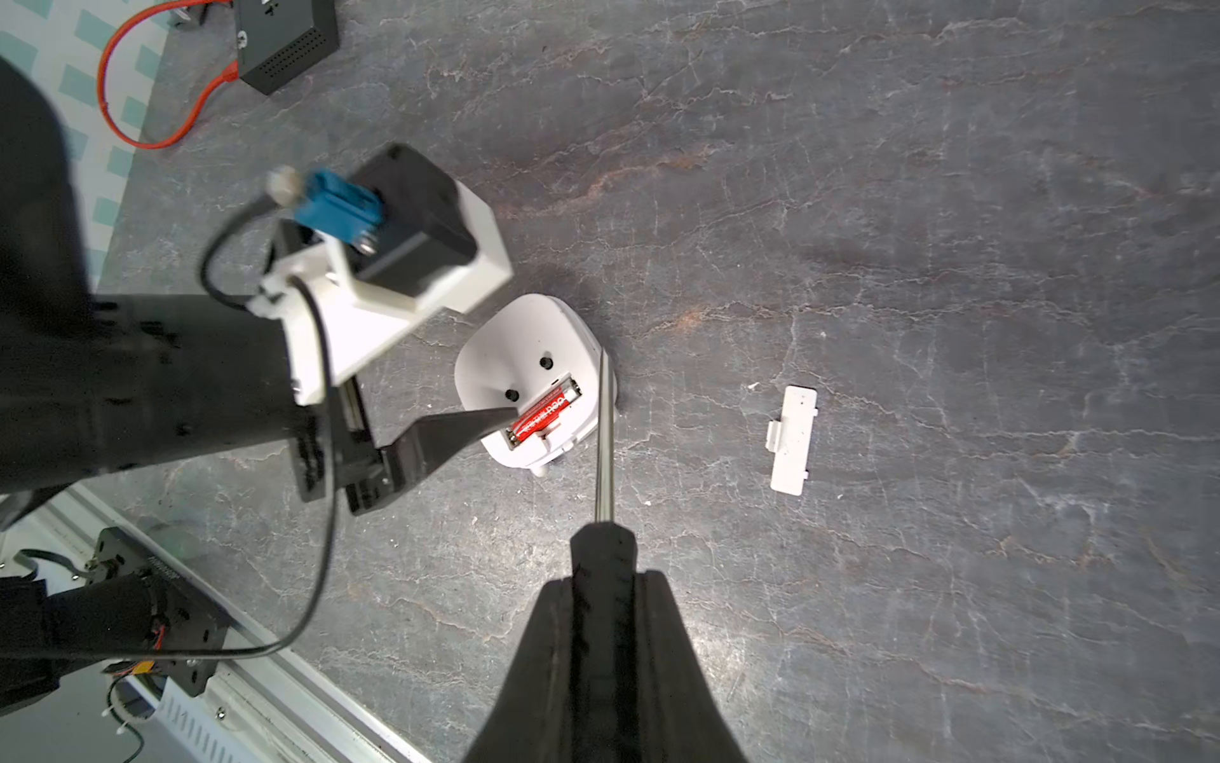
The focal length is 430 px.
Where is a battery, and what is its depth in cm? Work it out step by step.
Pixel: (540, 417)
Edge pixels: (510, 444), (575, 383)
Apparent span = √((575 − 510)² + (444 − 383)²) = 89 px
Actual span ≈ 5.6 cm
Distance = focal length × actual span / apparent span = 430 × 5.6 / 89 = 27.1 cm
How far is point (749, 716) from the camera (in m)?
0.244
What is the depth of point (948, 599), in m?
0.220
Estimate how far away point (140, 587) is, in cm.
39.1
